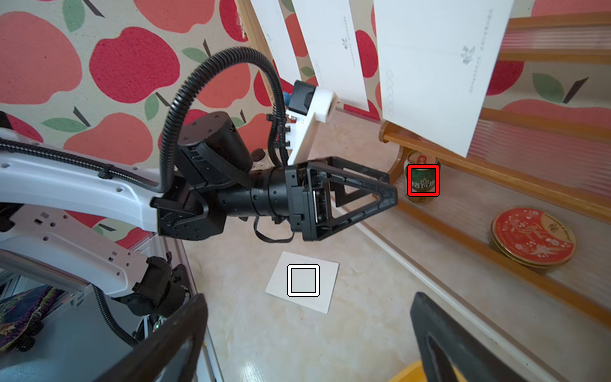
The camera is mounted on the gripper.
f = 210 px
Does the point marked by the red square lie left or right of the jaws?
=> Right
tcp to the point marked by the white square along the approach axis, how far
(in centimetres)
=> 26.0 cm
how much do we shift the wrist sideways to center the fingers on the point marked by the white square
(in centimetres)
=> Left by 1.1 cm
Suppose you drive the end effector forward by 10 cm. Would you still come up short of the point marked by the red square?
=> Yes
